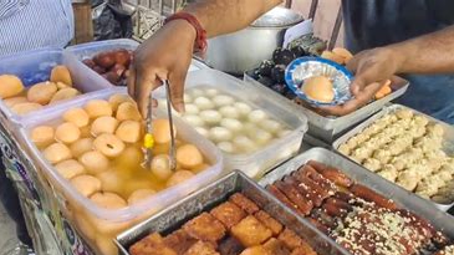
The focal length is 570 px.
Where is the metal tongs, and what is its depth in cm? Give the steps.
Pixel: (152, 138)
Edge pixels: (148, 167), (164, 81)
Size in the image = √((164 - 148)² + (167 - 81)²) = 87 px
Real size ≈ 14.1 cm
Depth = focal length · real size / size in the image = 570 · 14.1 / 87 = 92.4 cm
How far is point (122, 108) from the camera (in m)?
1.005
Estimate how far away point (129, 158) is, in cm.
93.9
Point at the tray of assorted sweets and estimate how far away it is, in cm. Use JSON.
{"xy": [418, 153], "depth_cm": 112.1}
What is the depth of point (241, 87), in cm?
115.2
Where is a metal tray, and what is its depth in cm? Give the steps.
Pixel: (341, 122)
Edge pixels: (245, 81), (404, 92)
Size in the image = √((404 - 245)² + (92 - 81)²) = 159 px
Real size ≈ 30.9 cm
Depth = focal length · real size / size in the image = 570 · 30.9 / 159 = 110.8 cm
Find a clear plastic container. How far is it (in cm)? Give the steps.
Pixel: (115, 218)
Edge pixels: (40, 171), (214, 178)
Size in the image = √((214 - 40)² + (178 - 171)²) = 174 px
Real size ≈ 25.5 cm
Depth = focal length · real size / size in the image = 570 · 25.5 / 174 = 83.5 cm
